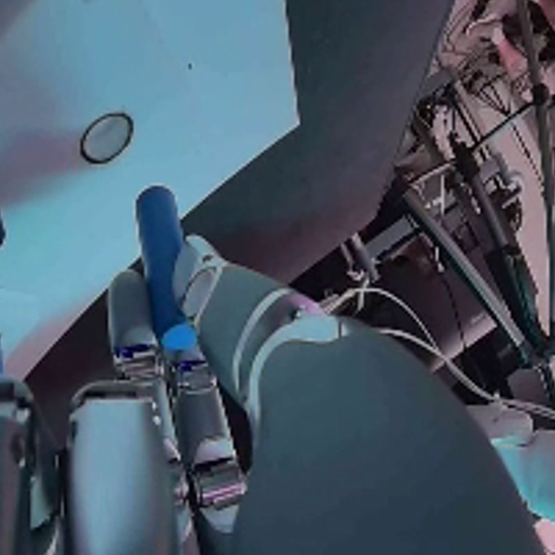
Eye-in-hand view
[request] Need depth of the spot at (12,226) from the camera.
A. 194 mm B. 131 mm
[reply] B. 131 mm
[request] How do the spot at (495,259) and the spot at (34,378) compare, which is closer to the camera?
A. the spot at (495,259) B. the spot at (34,378)
[reply] B. the spot at (34,378)
[request] what depth is the spot at (126,106) at
A. 495 mm B. 134 mm C. 258 mm
[reply] B. 134 mm
[request] Is the spot at (376,142) out past 200 mm from the camera?
A. Yes B. No
[reply] A. Yes
[request] If you stretched a string from the spot at (495,259) straight to the spot at (240,142), how long would it be?
A. 290 mm B. 616 mm
[reply] B. 616 mm
[request] What depth would a depth sensor at the camera report for the spot at (240,142)?
A. 215 mm B. 139 mm
[reply] A. 215 mm
